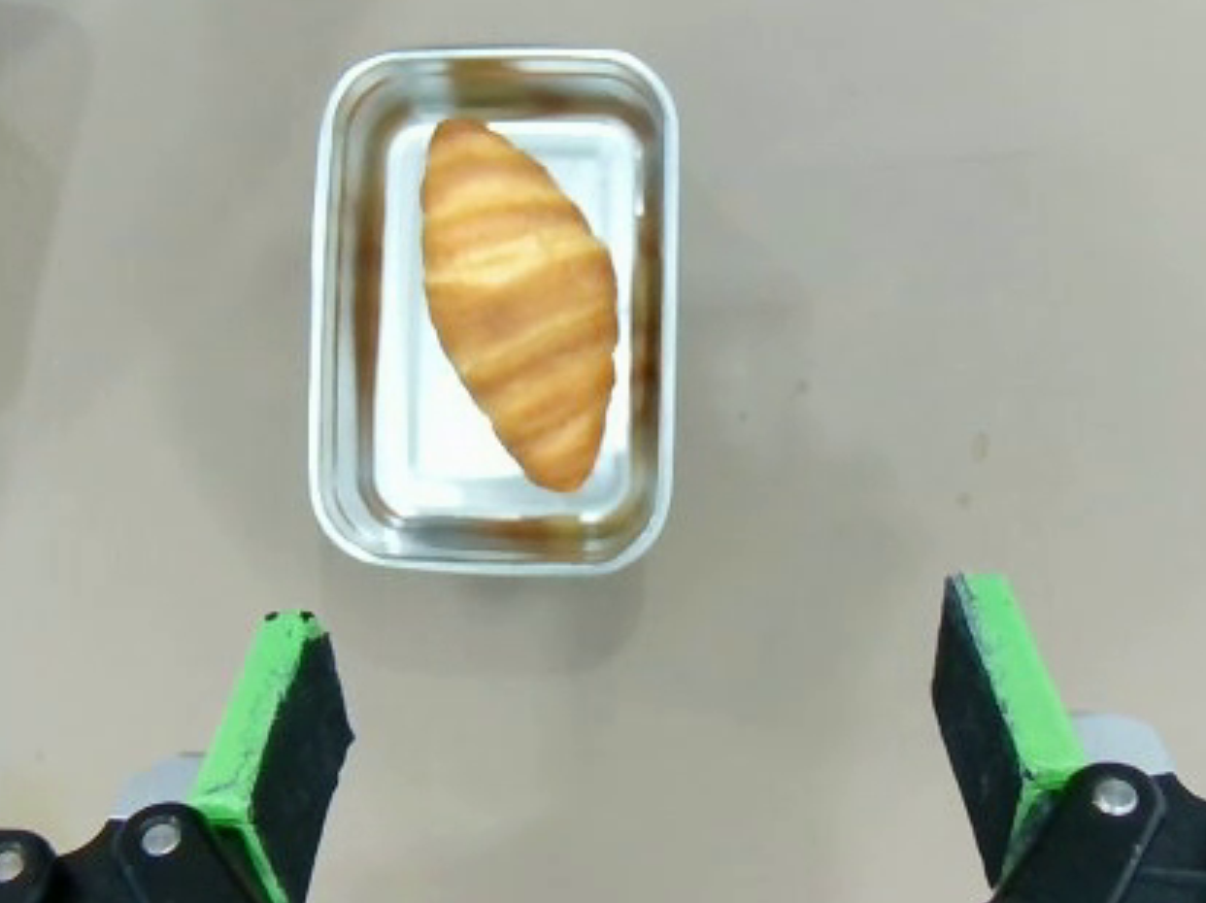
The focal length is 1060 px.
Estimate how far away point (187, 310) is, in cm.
41.9
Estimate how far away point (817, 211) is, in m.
0.417
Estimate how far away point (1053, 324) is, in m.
0.415
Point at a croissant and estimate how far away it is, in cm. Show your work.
Position in the image: (517, 272)
Opposite edges: (519, 152), (519, 464)
Span in pixels = 464 - 152 = 312 px
Actual span ≈ 11.6 cm
Depth = focal length * actual span / span in pixels = 1060 * 11.6 / 312 = 39.4 cm
